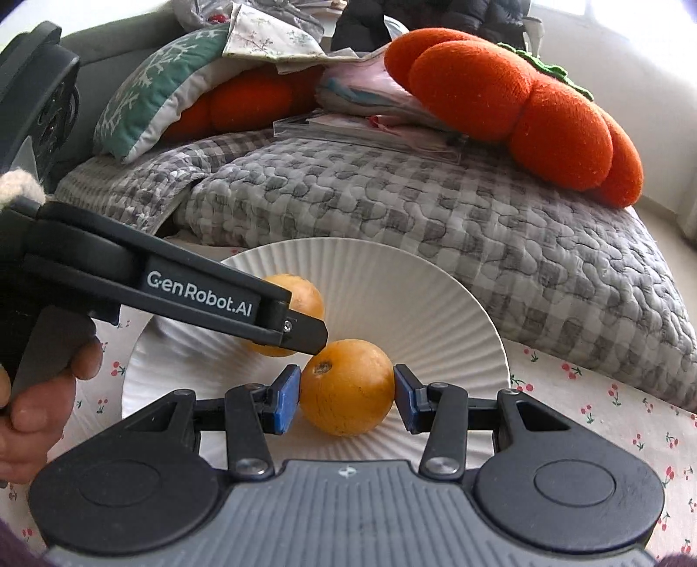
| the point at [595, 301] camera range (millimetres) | 182 |
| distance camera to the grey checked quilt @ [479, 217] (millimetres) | 229 |
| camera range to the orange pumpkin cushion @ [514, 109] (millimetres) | 229 |
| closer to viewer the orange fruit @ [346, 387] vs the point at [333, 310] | orange fruit @ [346, 387] |
